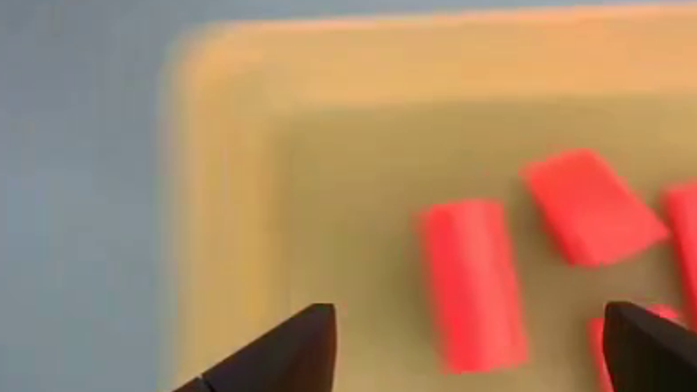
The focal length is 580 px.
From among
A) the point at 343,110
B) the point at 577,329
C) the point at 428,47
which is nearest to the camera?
the point at 428,47

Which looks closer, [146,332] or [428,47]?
[428,47]

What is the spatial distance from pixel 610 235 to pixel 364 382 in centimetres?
11.2

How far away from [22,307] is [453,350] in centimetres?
18.2

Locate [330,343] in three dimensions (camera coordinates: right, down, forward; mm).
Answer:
(-3, 26, 101)

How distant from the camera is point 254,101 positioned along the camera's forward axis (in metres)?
0.25

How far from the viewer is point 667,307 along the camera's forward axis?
0.21 metres

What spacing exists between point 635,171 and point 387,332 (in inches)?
4.73

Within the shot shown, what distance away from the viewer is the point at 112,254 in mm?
257

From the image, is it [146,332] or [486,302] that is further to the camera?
[146,332]

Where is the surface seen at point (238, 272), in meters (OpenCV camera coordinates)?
(-0.044, 0.032, 0.247)

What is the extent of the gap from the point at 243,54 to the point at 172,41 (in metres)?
0.08

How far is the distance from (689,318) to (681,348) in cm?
15.9

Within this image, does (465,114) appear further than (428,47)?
Yes

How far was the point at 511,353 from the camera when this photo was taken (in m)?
0.22

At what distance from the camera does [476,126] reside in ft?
0.78

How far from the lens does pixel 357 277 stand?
0.782 feet

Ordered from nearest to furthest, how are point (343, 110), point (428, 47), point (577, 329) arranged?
point (428, 47) → point (577, 329) → point (343, 110)

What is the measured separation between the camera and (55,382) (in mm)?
255

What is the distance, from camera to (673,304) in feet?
0.70

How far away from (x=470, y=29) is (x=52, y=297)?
0.20 meters

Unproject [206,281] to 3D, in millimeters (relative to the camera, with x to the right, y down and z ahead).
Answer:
(-58, 36, 249)

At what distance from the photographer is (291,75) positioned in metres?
0.22
